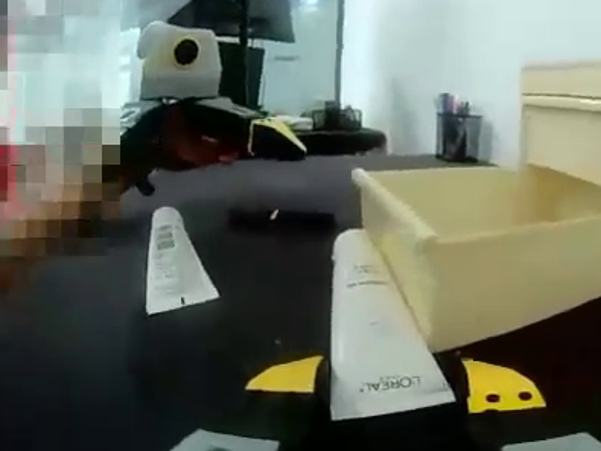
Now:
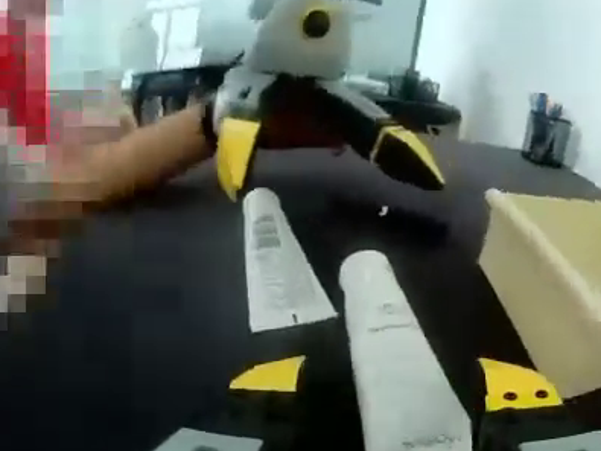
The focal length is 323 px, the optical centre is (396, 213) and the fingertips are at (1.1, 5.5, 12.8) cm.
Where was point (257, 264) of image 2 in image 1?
[155, 263]
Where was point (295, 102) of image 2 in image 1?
[178, 121]
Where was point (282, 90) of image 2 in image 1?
[164, 112]
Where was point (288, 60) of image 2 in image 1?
[167, 86]
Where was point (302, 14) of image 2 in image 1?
[172, 45]
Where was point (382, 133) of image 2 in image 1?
[252, 125]
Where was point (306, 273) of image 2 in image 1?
[195, 266]
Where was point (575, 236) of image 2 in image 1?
[457, 204]
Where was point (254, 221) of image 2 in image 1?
[156, 232]
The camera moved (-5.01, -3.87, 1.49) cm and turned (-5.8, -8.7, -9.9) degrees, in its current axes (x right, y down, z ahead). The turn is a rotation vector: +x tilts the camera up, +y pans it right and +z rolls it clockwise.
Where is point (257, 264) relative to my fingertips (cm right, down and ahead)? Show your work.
Match in image 1: (155, 263)
Lens distortion: large, but it has little effect on this depth
With the camera's turn undone = (155, 263) rotated by (5.8, 8.7, 9.9) degrees = (223, 193)
Disparity in y = 193 - 264 = -71 px
Pixels from centre = 193 - 213 = -20 px
Depth = (focal length · move down - pixels from centre · move ahead) / disparity = (323 · (-3.87) - (-20) · 1.49) / (-71) = (-1250.01 - (-29.8)) / (-71) = -1220.21 / (-71) = 17.2 cm
Right of the camera ≈ -8.0 cm
Down from the camera ≈ 2.9 cm
Offset = (right, down, depth) - fingertips = (-8.0, 2.9, 17.2) - (1.1, 5.5, 12.8) = (-9.1, -2.6, 4.4) cm
Would closing now pinch that exact spot? no
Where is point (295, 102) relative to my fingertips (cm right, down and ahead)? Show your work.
Match in image 1: (178, 121)
Lens distortion: too large to triangulate
Estimated depth ≈ 22.8 cm
Right of the camera ≈ -7.7 cm
Down from the camera ≈ -8.5 cm
Offset = (right, down, depth) - fingertips = (-7.7, -8.5, 22.8) - (1.1, 5.5, 12.8) = (-8.8, -14.0, 10.0) cm
Would closing now pinch that exact spot? no
